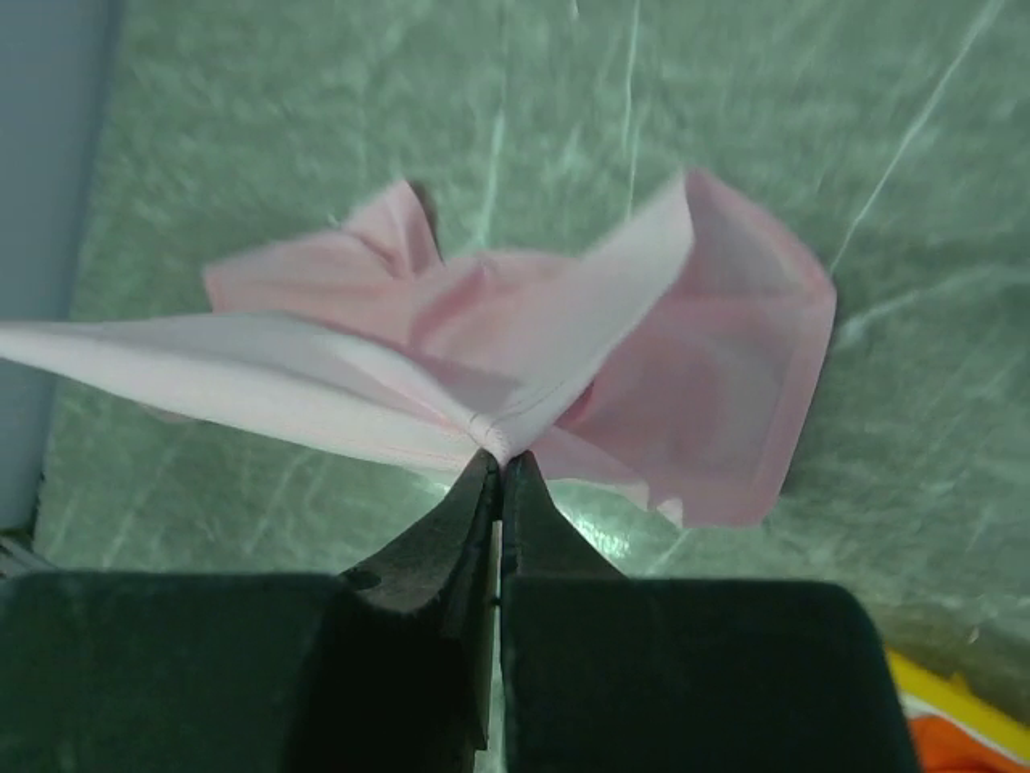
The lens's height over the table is 429mm.
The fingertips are 294mm off the table.
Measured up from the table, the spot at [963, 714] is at 54mm.
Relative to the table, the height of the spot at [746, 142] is 0mm.
